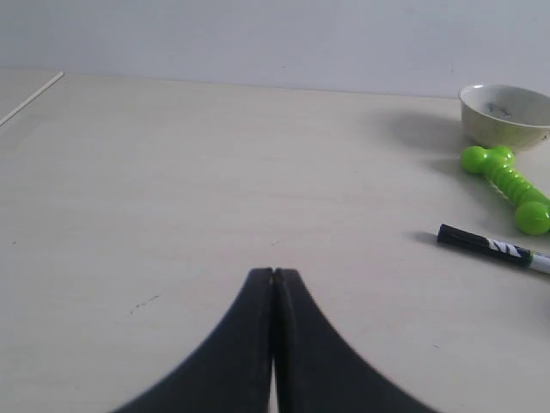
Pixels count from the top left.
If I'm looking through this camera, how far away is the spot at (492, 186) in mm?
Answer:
466 mm
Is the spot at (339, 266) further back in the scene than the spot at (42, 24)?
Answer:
nope
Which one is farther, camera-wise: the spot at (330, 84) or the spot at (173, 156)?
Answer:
the spot at (330, 84)
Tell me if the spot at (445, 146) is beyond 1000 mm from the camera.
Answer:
nope
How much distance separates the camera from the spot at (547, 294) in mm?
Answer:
345 mm
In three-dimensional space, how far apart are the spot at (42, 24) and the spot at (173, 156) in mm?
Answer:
344 mm
